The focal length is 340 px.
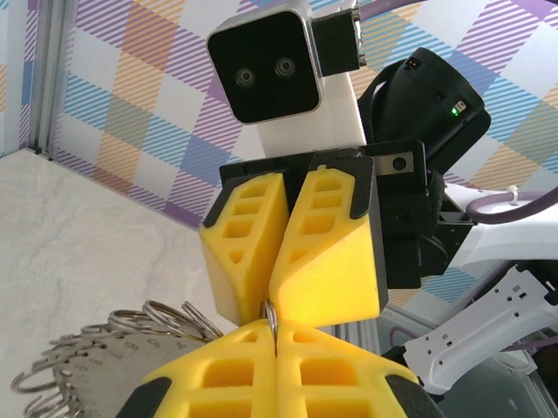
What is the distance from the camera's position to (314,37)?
0.454ft

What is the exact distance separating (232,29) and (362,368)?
5.04 inches

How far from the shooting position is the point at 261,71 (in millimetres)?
143

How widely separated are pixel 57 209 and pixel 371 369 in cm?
66.9

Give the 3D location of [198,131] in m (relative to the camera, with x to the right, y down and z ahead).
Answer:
(-0.153, -0.159, 0.693)

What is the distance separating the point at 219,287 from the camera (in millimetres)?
110

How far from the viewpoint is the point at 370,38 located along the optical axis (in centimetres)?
57.0

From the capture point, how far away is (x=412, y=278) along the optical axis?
15.4 centimetres

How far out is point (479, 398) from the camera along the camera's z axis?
2.301ft

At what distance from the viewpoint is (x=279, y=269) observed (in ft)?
0.31

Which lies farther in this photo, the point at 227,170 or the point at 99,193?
the point at 99,193

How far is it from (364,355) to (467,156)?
68.5 centimetres

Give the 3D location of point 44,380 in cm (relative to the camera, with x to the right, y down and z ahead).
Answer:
(-26.9, 20.0, 39.7)

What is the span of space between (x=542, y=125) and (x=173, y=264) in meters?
0.71

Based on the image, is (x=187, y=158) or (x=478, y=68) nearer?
(x=478, y=68)

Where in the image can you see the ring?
[272,314]

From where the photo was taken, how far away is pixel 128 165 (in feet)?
2.47

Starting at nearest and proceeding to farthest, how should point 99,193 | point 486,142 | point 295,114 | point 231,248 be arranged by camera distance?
1. point 231,248
2. point 295,114
3. point 486,142
4. point 99,193
